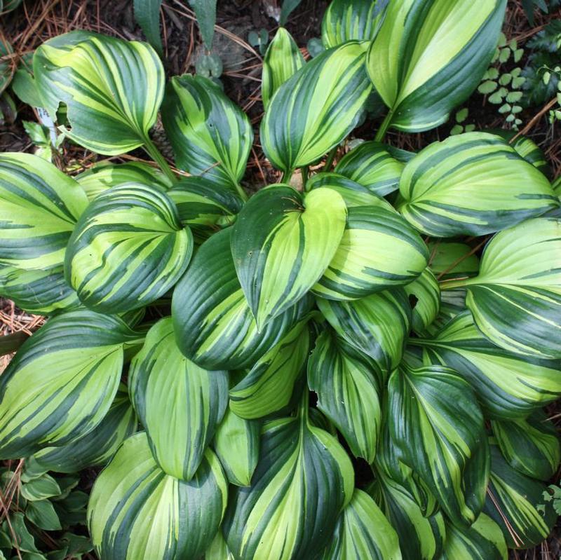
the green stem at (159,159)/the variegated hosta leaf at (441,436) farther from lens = The green stem.
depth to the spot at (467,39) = 65.6 centimetres.
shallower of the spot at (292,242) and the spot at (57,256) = The spot at (292,242).
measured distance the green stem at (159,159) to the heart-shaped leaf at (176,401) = 27.1 centimetres.
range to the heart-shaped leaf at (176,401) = 65.3 centimetres.
